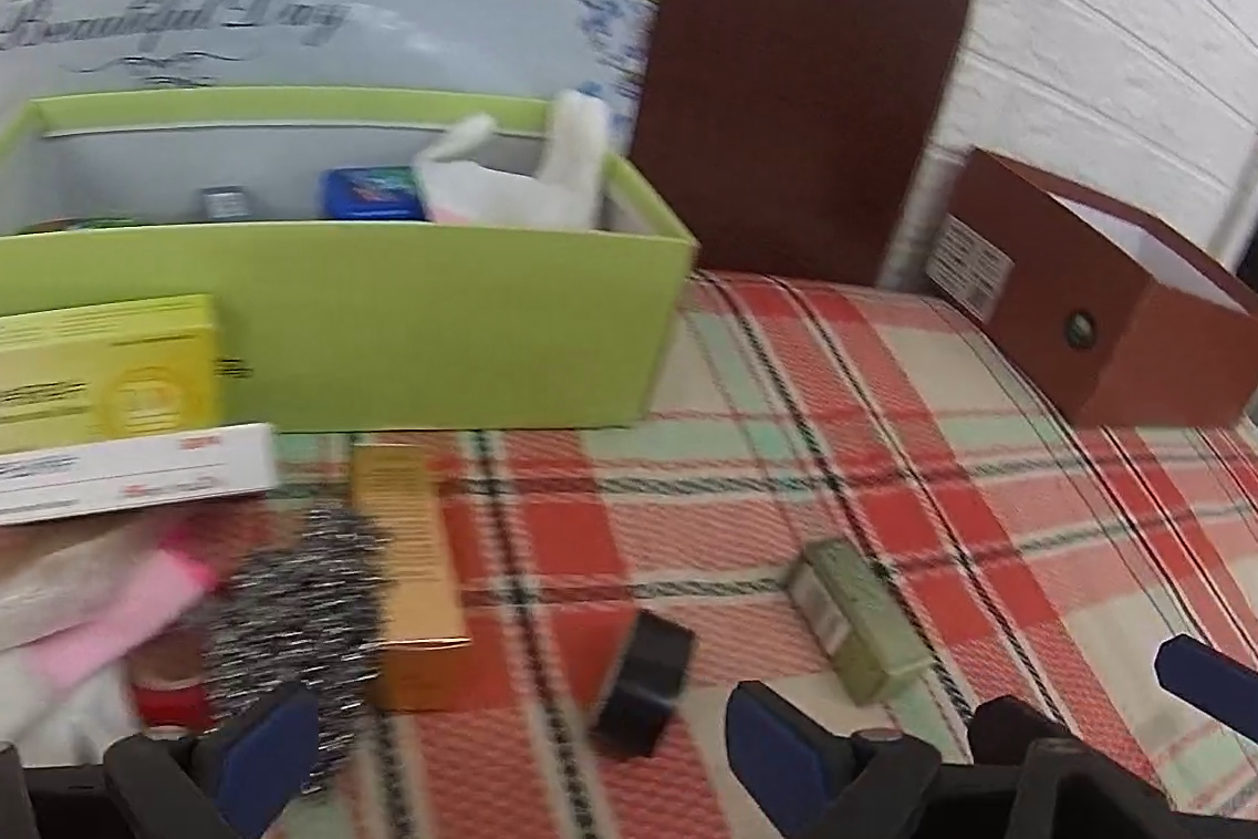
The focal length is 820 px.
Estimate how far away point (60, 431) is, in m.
0.243
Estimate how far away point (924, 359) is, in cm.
44.1
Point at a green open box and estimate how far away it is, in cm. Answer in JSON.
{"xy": [311, 299], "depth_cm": 26.6}
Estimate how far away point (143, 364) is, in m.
0.242
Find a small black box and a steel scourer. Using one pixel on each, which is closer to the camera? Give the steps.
Small black box: pixel (643, 686), depth ≈ 22.0 cm
Steel scourer: pixel (300, 620), depth ≈ 19.0 cm
Depths: 19.0 < 22.0
Closer to the camera: steel scourer
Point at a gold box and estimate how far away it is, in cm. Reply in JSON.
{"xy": [411, 592], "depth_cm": 22.6}
